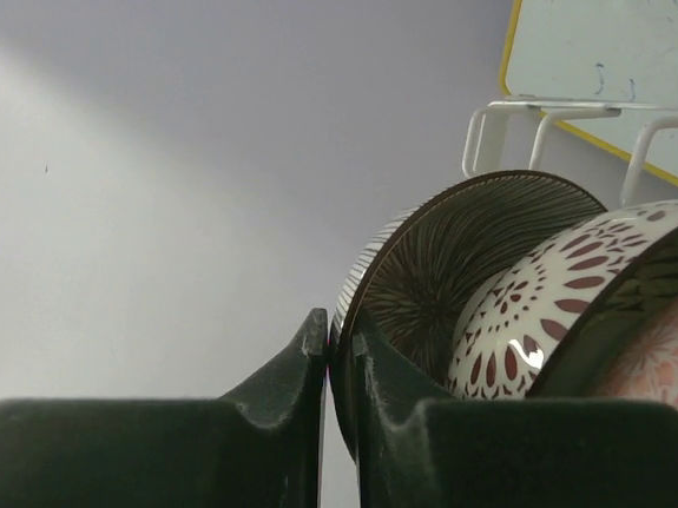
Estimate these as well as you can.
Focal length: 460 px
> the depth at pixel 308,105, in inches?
It's 18.1 inches away.
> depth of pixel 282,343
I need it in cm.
I'd estimate 46.4 centimetres.
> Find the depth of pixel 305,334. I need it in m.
The depth is 0.118 metres.
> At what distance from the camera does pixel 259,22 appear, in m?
Approximately 0.471 metres.
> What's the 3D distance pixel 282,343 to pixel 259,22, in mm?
Around 323 millimetres.
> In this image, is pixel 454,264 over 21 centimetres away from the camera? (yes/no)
no
